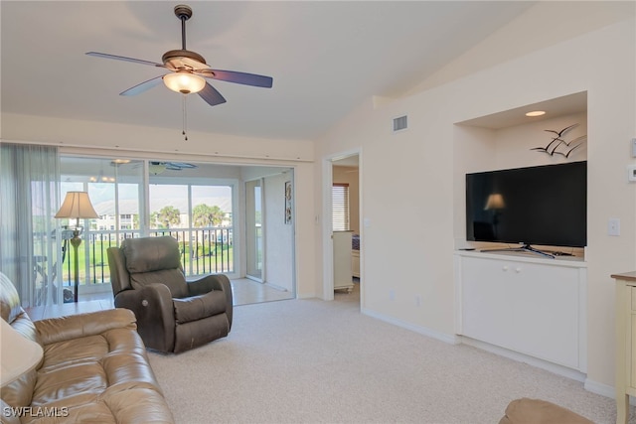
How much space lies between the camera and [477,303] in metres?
3.48

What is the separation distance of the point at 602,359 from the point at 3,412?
3304mm

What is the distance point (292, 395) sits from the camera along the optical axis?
261 cm

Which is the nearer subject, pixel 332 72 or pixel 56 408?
pixel 56 408

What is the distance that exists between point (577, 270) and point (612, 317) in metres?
0.36

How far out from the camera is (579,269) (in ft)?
9.09

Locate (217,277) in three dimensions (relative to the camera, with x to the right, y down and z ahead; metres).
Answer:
(-1.00, 0.65, 3.84)

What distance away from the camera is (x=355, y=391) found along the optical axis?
266 centimetres

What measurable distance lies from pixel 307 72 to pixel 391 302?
8.72ft

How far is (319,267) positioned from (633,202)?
12.7 ft

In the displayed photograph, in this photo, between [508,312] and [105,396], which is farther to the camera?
[508,312]

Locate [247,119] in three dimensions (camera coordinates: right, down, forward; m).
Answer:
(-0.87, -1.15, 4.80)

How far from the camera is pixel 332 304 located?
5.26 meters

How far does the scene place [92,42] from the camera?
10.1 ft

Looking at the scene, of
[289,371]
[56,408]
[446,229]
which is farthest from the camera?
[446,229]

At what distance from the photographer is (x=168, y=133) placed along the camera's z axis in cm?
481

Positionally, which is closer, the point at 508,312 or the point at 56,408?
the point at 56,408

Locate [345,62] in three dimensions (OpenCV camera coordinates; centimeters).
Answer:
(27, -150, 385)

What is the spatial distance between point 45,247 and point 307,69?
129 inches

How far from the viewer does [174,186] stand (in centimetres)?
661

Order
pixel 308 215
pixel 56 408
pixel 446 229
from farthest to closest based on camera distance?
pixel 308 215
pixel 446 229
pixel 56 408

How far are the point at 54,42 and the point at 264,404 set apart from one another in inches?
125

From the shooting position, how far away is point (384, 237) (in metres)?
4.48
